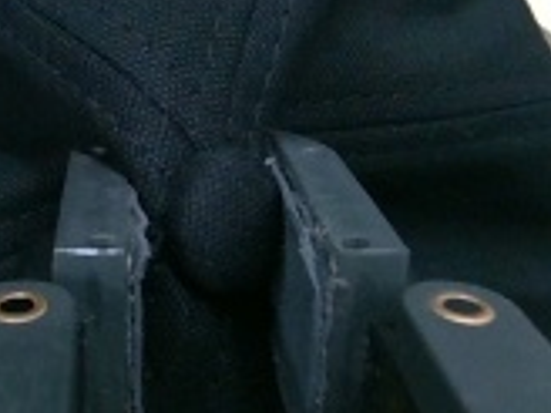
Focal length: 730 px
distance the black cap at [183, 58] to the spot at pixel [132, 112]: 1.1 centimetres
distance from camera to the black cap at [183, 58]: 9.7 centimetres
the spot at pixel [509, 367] to the spot at pixel [472, 65] dist: 7.4 centimetres
